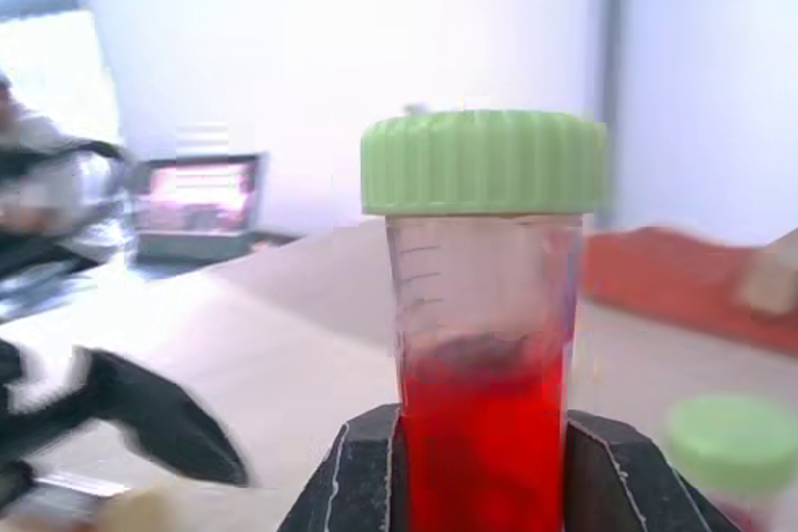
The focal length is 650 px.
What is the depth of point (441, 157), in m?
0.07
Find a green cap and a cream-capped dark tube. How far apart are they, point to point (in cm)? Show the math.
Green cap: at (467, 162), depth ~ 7.2 cm
Cream-capped dark tube: at (482, 195), depth ~ 7.3 cm
Difference across the image ~ 0.4 cm
Depth difference = 7.3 - 7.2 = 0.1 cm
Straight-line distance = sqrt(difference across the image**2 + depth difference**2) = sqrt(0.4**2 + 0.1**2) = 0.4 cm
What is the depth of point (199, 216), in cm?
100.9
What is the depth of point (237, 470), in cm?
18.7
